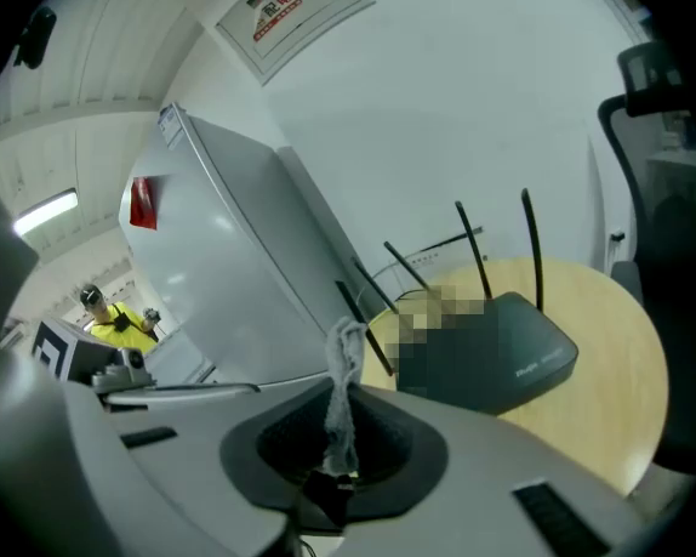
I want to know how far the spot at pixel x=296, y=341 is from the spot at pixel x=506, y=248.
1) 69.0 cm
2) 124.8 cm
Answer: 1)
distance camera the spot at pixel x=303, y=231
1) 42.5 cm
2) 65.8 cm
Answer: 2)
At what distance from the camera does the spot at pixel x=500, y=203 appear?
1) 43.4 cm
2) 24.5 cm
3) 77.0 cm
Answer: 1)
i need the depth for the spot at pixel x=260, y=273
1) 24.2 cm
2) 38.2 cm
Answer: 2)
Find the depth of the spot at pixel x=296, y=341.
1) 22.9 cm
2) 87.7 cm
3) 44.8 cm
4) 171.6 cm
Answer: 3)
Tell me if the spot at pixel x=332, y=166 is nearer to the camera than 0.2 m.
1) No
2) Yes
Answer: 1)
